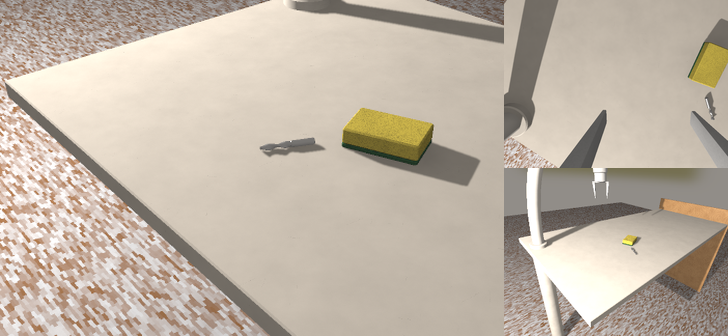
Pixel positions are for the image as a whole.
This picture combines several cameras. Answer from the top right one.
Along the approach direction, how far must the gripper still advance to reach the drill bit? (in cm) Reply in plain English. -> I'd say 25.4 centimetres.
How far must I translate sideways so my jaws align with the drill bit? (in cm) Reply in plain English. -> For the drill bit: 19.1 centimetres right.
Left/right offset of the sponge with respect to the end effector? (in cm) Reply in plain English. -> It comes to 16.8 centimetres right.
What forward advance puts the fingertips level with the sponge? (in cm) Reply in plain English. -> Close to 23.2 centimetres.
